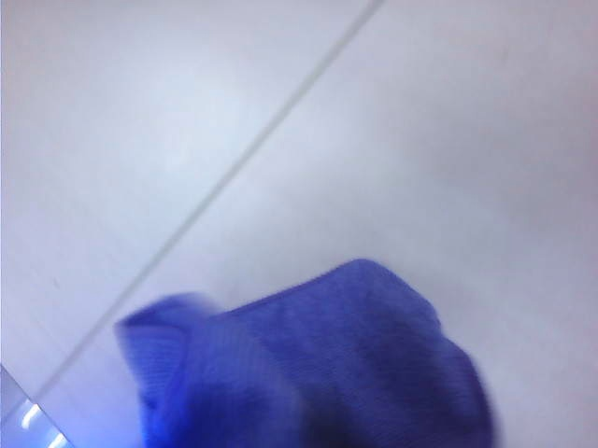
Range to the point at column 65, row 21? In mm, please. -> about 359 mm
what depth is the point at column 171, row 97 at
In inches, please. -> about 12.6 in
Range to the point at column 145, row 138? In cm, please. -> about 31.3 cm
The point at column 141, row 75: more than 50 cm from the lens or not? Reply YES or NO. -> NO
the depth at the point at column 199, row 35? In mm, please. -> about 334 mm
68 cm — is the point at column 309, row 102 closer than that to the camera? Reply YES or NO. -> YES
